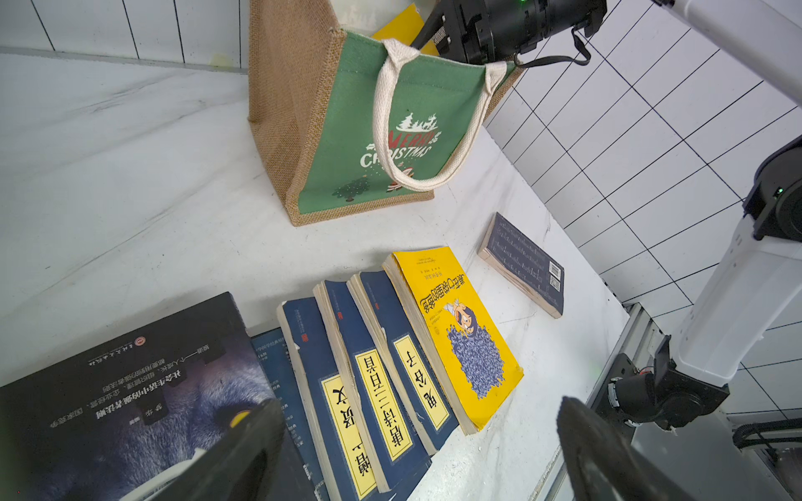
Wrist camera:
The canvas bag located at (347, 130), left or right of the fingertips, and how much? Round it. Tell me briefly. 7cm left, more or less.
From the gripper's perspective, how far above or below its aim is the canvas bag located at (347, 130)? Round it. Tell me briefly. Roughly 6cm up.
How far ahead of the fingertips, along the gripper's axis, is the canvas bag located at (347, 130)? Round it. Tell me briefly. Around 23cm forward.
